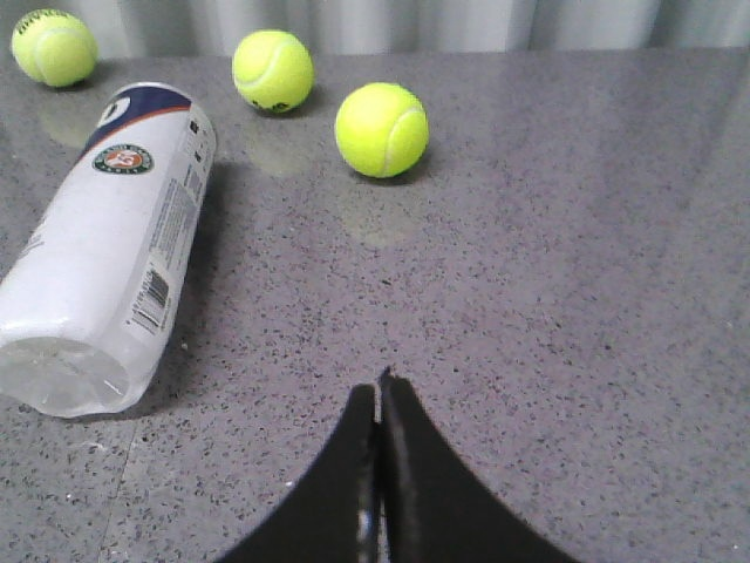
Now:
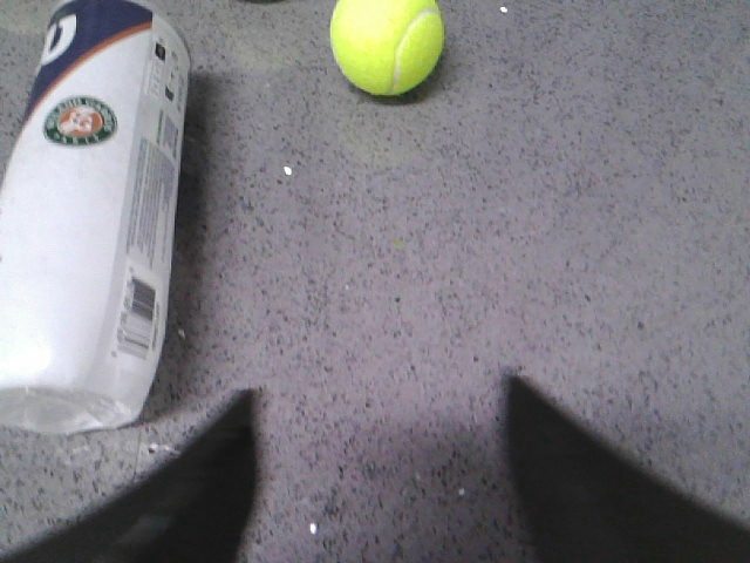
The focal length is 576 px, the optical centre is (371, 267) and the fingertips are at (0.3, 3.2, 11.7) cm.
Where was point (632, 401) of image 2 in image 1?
[602, 406]
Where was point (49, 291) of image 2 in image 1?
[81, 264]
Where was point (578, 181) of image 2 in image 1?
[546, 240]
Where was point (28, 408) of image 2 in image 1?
[38, 379]
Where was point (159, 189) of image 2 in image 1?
[182, 217]
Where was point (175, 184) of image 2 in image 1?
[195, 220]
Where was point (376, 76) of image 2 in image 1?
[371, 157]
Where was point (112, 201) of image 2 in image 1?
[142, 213]
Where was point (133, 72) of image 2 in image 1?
[170, 134]
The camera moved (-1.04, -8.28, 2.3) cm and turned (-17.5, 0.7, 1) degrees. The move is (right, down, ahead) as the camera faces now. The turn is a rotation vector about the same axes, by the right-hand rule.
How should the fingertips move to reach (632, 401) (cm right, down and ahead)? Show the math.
In image 1: (602, 406)
Lens distortion: small
Without the rotation = (602, 406) rotated by (17.5, -0.7, -1) degrees = (589, 223)
Disparity in y = 223 − 401 = -178 px
Pixels from centre = 223 − 267 = -44 px
Depth = (focal length × move down − pixels from centre × move ahead) / disparity = (576 × (-8.28) − (-44) × 2.3) / (-178) = (-4769.28 − (-101.2)) / (-178) = -4668.08 / (-178) = 26.2 cm
Right of the camera = (x − centre x) × depth / focal length = (632 − 371) × 26.2 / 576 = 11.9 cm
Down from the camera = (y − centre y) × depth / focal length = (401 − 267) × 26.2 / 576 = 6.1 cm
From the fingertips = (right, down, depth) − fingertips = (11.9, 6.1, 26.2) − (0.3, 3.2, 11.7) = (11.6, 2.9, 14.5) cm
Between the fingers? no
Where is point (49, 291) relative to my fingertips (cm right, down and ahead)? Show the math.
In image 1: (81, 264)
Lens distortion: small
Without the rotation = (81, 264) rotated by (17.5, -0.7, -1) degrees = (56, 87)
Disparity in y = 87 − 291 = -204 px
Pixels from centre = 87 − 267 = -180 px
Depth = (focal length × move down − pixels from centre × move ahead) / disparity = (576 × (-8.28) − (-180) × 2.3) / (-204) = (-4769.28 − (-414)) / (-204) = -4355.28 / (-204) = 21.3 cm
Right of the camera ≈ -11.7 cm
Down from the camera ≈ 0.9 cm
From the fingertips = (right, down, depth) − fingertips = (-11.7, 0.9, 21.3) − (0.3, 3.2, 11.7) = (-12.0, -2.3, 9.6) cm
Between the fingers? no
